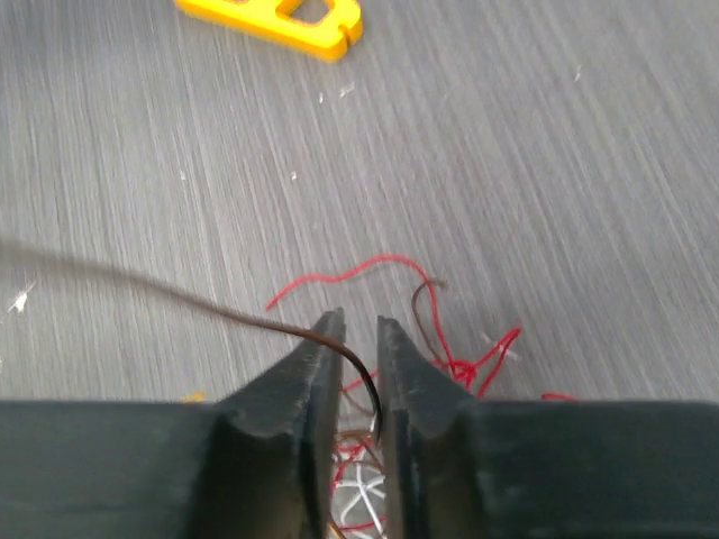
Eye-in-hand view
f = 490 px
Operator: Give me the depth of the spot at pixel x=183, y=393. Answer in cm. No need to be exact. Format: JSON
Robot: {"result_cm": 28}
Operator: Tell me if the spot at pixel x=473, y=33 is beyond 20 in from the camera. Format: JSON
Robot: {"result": false}
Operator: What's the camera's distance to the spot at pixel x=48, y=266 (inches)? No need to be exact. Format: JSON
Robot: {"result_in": 12}
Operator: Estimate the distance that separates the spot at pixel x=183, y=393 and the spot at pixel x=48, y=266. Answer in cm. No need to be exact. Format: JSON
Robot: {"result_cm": 12}
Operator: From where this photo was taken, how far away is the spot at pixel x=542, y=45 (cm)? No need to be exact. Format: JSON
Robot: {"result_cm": 31}
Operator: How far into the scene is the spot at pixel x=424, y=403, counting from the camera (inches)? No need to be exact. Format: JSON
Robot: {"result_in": 3}
